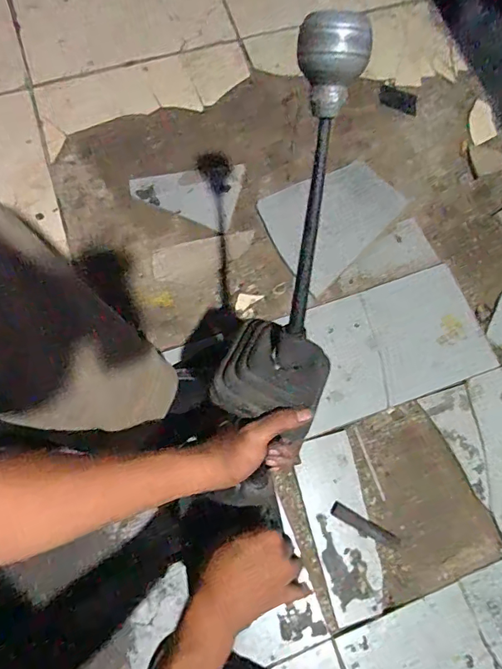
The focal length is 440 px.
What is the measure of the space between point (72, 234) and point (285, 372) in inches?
19.52

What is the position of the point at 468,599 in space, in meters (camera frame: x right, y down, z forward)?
(0.297, 0.361, 0.595)

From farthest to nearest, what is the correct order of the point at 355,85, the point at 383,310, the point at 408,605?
the point at 355,85
the point at 383,310
the point at 408,605

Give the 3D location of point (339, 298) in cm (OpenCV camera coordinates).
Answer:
(14.2, -5.9, 70.3)

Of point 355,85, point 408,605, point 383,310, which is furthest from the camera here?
point 355,85

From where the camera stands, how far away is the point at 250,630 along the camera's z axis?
0.570 metres

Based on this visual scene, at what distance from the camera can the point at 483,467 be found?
25.02 inches

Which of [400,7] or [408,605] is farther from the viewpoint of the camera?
[400,7]

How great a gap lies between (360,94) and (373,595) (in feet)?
2.617

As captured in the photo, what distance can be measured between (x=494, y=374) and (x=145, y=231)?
1.955ft

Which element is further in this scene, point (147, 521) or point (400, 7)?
point (400, 7)

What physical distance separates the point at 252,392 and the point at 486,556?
0.465 m

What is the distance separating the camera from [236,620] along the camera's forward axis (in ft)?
1.270

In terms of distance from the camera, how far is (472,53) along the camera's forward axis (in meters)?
0.769

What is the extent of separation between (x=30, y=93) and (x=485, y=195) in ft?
2.644

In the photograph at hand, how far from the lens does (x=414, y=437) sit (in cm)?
65.5

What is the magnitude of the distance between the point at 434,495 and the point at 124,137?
770 mm

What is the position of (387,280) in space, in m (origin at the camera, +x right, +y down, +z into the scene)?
(0.223, -0.089, 0.715)

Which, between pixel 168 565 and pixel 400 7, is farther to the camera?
pixel 400 7

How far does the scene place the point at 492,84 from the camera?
0.764 meters

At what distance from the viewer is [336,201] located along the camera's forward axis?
0.729m

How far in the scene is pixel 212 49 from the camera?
79.2 centimetres

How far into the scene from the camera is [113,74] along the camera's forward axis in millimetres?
783
